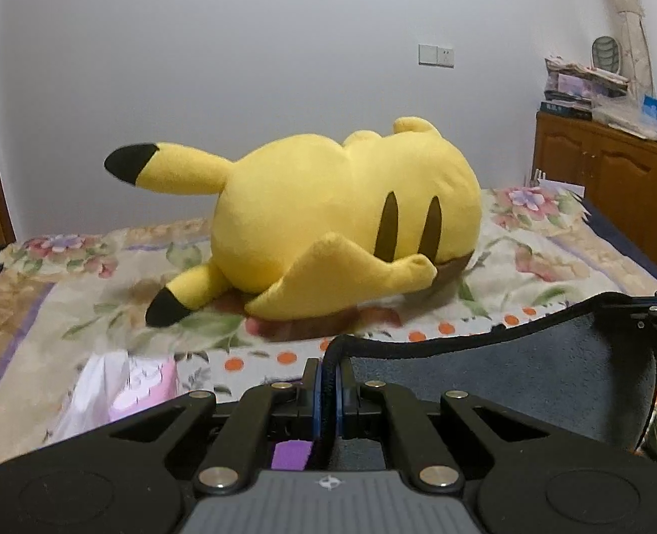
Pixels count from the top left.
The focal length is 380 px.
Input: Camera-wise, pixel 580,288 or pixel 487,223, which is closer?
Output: Pixel 580,288.
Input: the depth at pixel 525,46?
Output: 1.40 m.
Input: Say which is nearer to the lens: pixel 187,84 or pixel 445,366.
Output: Pixel 445,366.
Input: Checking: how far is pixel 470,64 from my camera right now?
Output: 1.42 m.
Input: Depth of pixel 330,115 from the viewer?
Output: 1.43 m.
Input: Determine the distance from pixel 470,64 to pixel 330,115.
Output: 0.70 m.
